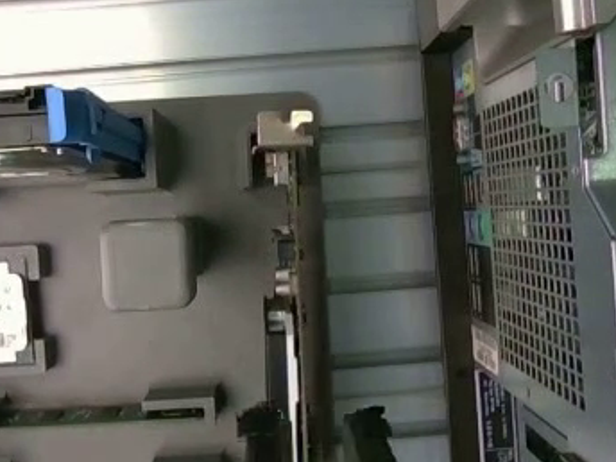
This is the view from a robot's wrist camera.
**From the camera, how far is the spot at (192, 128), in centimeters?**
Close to 36.1 centimeters.

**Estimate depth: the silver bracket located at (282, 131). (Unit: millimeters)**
It's about 243 millimeters away.

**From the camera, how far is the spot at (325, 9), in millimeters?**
366 millimeters or so.

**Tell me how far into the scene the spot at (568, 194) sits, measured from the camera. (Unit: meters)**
0.236 meters from the camera.

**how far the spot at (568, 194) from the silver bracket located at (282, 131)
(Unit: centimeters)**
Roughly 9.8 centimeters in a straight line.

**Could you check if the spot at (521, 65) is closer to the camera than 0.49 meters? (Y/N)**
Y.

